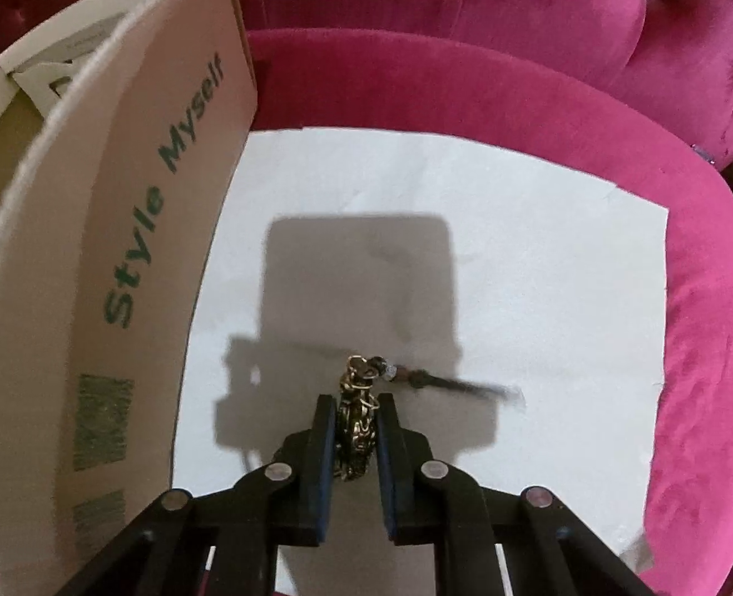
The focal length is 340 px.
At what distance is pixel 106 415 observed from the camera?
84mm

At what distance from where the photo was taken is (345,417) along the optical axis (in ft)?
0.350

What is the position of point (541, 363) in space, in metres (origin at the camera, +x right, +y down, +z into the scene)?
(0.087, 0.032, 0.152)

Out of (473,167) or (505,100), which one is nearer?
(473,167)

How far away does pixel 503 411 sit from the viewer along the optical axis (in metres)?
0.146

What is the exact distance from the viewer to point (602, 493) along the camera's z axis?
133mm

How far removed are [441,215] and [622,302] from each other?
0.396 ft

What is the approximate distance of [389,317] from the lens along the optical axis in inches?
6.15

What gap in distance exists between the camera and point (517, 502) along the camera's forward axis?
66 millimetres

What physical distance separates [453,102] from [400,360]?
0.574 ft

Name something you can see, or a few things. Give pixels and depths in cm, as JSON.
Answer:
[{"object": "keychain", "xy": [356, 434], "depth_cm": 10.3}, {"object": "white sheet", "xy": [555, 276], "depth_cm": 16.3}]

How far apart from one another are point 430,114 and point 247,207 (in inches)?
5.00

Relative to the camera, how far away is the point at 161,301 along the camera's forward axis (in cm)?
12.0

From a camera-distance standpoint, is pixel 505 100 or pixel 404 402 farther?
pixel 505 100

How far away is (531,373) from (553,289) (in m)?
0.046

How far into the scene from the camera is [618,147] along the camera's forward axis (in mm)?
204

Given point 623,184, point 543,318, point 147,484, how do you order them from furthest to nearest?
point 623,184
point 543,318
point 147,484

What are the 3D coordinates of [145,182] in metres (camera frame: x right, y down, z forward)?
(-0.076, -0.042, 0.096)
